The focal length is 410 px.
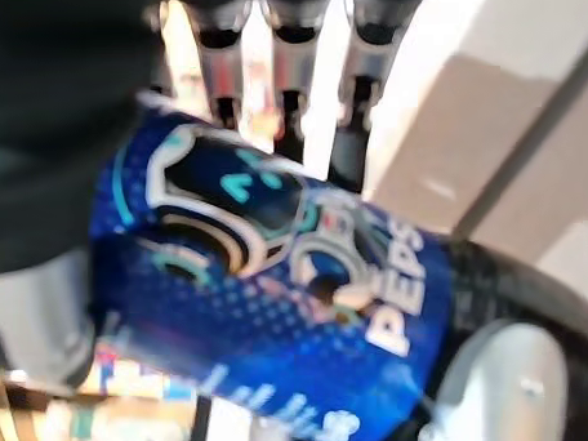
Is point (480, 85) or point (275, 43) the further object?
point (480, 85)

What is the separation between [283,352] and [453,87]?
0.20 m

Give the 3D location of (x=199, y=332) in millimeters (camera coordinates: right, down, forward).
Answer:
(-24, 29, 102)

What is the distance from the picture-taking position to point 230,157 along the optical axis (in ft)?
0.36

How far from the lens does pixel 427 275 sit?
0.12 meters

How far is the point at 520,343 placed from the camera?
0.368 ft

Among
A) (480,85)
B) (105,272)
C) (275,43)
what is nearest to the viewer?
(105,272)

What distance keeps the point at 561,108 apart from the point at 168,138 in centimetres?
22.9

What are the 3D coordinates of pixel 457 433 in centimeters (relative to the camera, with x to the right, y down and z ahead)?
(4.0, 5.3, 10.7)

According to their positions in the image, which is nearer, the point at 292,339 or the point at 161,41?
the point at 161,41

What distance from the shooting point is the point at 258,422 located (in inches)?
5.27

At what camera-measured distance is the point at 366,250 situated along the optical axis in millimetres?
116

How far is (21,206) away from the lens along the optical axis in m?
0.06

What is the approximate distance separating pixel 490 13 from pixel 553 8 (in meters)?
0.03

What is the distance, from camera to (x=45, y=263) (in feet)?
0.21

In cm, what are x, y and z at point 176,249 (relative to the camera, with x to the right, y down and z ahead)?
(-3.0, 0.7, 10.0)

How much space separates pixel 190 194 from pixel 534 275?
0.344 feet

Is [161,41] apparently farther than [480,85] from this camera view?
No

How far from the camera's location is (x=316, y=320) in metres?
0.11

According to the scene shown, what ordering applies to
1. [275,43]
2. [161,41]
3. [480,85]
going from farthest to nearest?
[480,85] > [275,43] > [161,41]

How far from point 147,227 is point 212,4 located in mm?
55

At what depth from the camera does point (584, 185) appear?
0.27 m
